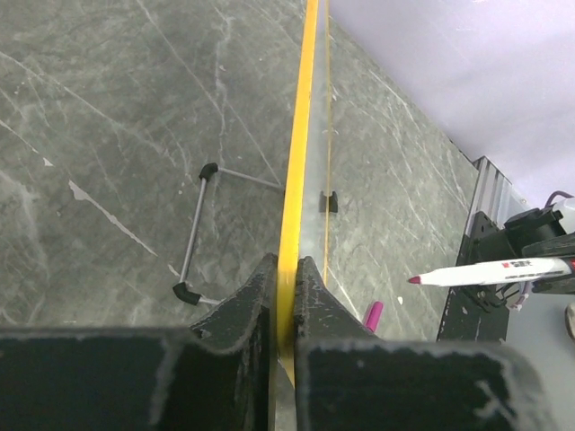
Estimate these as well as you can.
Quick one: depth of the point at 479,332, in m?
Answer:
Approximately 0.551 metres.
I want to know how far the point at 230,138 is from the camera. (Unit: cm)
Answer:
Somewhere near 47.4 centimetres.
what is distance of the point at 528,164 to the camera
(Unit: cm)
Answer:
It's roughly 79.6 centimetres from the lens.
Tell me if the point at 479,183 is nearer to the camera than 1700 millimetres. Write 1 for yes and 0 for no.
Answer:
1
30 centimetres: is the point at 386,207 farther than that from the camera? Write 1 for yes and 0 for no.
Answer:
1
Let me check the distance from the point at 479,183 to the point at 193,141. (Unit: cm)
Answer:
The distance is about 58.8 centimetres.
